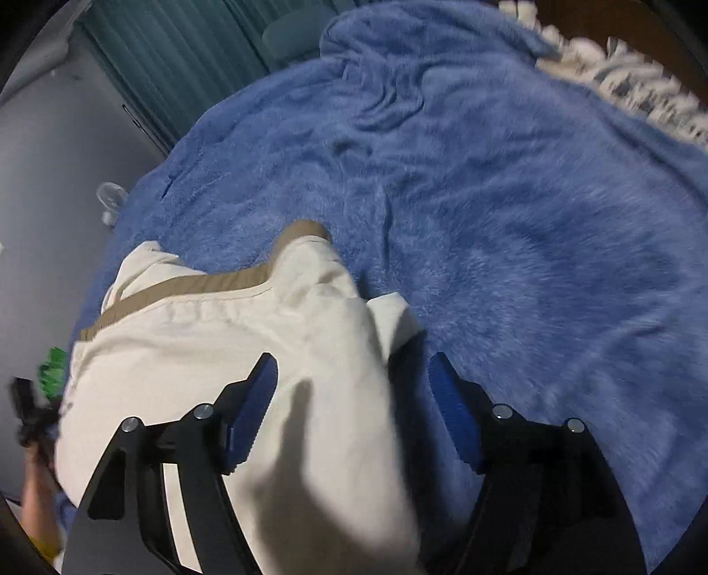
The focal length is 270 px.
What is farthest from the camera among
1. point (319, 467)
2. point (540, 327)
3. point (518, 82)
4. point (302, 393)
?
point (518, 82)

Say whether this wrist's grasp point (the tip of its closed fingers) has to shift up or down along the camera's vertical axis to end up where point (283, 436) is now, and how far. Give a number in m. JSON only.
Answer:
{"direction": "down", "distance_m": 0.029}

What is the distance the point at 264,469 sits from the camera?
0.096m

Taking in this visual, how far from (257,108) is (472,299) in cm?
73.0

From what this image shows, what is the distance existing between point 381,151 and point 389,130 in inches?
3.08

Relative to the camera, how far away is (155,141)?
66.91 inches

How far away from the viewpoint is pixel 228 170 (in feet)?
1.626

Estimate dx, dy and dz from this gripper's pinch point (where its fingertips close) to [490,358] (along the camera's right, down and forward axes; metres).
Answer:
(0.079, 0.004, 0.016)

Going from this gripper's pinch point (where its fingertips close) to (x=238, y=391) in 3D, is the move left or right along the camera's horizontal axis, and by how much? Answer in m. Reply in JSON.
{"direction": "left", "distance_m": 0.041}

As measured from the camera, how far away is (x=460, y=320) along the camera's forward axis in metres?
0.167

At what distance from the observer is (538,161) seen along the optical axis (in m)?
0.174

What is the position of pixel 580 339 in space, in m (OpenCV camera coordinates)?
(0.134, 0.030, 0.121)

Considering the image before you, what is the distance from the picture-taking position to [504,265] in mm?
172

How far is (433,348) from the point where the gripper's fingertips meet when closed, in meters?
0.058

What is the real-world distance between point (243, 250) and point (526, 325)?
325 mm

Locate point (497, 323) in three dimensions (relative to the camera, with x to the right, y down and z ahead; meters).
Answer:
(0.089, 0.020, 0.154)

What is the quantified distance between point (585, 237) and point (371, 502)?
7.70 inches

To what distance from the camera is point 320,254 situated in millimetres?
161

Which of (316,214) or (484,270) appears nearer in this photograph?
(484,270)

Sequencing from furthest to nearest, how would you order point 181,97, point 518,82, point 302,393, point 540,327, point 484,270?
point 181,97, point 518,82, point 484,270, point 540,327, point 302,393

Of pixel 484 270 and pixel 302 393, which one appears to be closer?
pixel 302 393

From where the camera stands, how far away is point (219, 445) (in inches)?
2.39

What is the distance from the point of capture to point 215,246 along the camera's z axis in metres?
0.371

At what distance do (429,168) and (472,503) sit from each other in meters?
0.303

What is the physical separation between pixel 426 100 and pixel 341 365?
41.0 centimetres

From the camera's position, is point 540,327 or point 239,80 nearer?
point 540,327

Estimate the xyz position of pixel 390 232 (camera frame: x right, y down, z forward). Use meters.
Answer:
(0.033, -0.054, 0.254)
